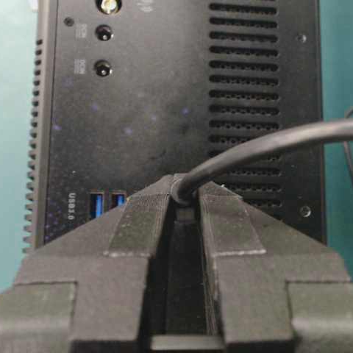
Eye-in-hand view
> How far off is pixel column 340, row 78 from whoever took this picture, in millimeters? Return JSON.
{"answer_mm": 347}
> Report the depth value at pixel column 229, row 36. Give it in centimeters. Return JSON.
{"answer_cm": 19.4}
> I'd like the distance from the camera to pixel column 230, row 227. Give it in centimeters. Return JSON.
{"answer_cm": 10.8}
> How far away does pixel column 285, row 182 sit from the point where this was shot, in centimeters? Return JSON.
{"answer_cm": 19.3}
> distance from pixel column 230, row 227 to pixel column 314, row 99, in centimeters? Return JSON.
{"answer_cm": 10.9}
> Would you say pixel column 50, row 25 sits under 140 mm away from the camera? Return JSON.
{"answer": false}
